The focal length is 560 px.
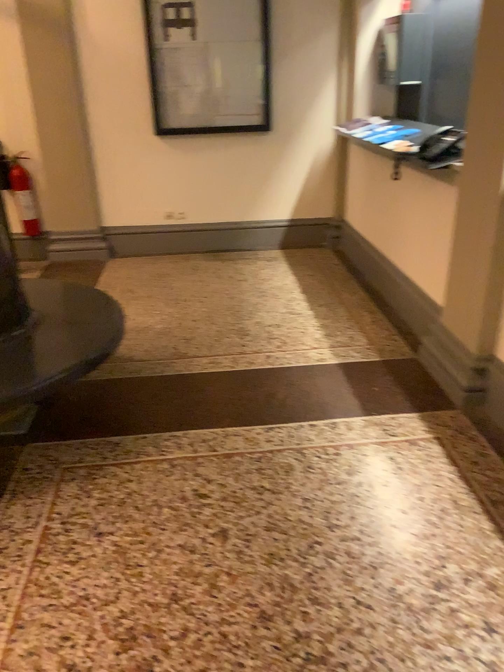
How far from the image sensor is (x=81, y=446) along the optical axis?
2.37 m

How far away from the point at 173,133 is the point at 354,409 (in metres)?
3.07

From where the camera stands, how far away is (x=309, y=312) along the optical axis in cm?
365

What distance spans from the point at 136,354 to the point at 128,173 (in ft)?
7.23

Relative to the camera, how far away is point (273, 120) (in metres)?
4.63

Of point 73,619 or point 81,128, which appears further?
point 81,128

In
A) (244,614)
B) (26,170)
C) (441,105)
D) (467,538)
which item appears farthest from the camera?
(26,170)

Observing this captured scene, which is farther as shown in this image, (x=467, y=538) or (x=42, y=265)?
(x=42, y=265)

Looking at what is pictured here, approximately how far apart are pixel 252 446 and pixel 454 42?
302 centimetres

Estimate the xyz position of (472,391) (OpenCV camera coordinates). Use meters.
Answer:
(1.02, 0.29, 2.57)

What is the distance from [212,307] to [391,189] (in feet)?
4.97

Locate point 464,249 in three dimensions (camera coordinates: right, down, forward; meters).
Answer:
(1.01, -0.37, 2.63)

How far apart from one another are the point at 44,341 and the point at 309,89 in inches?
130

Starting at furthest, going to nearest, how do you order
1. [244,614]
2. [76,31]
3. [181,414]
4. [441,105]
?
[76,31] > [441,105] > [181,414] > [244,614]

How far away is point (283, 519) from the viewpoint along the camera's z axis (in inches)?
77.0

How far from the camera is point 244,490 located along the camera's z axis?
2.10 m

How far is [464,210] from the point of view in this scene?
2602 millimetres

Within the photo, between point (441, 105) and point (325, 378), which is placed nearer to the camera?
point (325, 378)

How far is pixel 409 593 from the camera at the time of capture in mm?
1660

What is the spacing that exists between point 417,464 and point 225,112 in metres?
3.43

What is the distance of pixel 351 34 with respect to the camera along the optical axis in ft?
14.3

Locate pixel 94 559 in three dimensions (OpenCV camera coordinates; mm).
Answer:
(-509, 750, 1817)

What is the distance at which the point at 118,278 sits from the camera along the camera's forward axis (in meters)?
4.42
